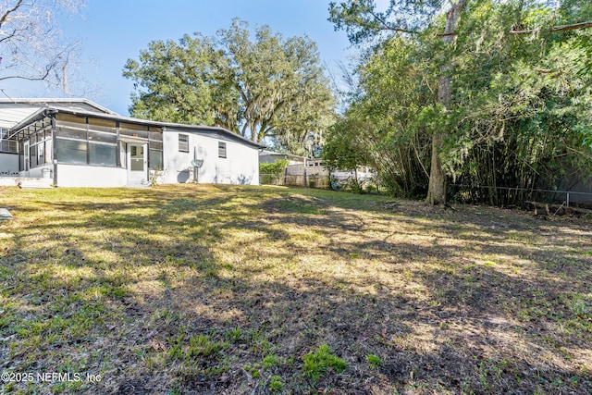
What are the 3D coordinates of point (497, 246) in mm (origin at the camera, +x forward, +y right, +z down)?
(4219, 3100, 755)

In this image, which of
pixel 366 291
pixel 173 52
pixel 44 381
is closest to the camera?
pixel 44 381

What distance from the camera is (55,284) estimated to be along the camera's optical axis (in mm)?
2422

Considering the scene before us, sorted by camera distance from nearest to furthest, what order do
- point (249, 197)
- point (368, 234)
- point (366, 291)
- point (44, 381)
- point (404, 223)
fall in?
1. point (44, 381)
2. point (366, 291)
3. point (368, 234)
4. point (404, 223)
5. point (249, 197)

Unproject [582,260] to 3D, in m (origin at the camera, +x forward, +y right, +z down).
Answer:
(3.63, 3.80, 0.83)

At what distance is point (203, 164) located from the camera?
1370 cm

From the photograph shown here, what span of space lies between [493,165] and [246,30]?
1757cm

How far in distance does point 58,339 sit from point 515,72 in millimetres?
7430

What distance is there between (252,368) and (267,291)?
968 millimetres

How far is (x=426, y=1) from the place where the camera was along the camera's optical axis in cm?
668

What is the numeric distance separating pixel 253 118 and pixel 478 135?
16.9 metres

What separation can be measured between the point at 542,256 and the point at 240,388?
433 centimetres

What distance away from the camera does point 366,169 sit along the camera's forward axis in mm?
14734

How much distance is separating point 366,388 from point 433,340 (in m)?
0.69

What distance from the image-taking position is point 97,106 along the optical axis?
12906 millimetres

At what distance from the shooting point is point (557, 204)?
7.51 m

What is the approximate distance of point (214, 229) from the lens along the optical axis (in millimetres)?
4637

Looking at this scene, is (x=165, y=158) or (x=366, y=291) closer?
(x=366, y=291)

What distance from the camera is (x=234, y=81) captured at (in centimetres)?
1941

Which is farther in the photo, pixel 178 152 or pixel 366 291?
pixel 178 152

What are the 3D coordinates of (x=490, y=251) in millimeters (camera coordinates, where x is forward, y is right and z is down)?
(3969, 2823, 778)

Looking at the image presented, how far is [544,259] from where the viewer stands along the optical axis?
363 cm

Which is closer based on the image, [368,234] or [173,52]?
[368,234]
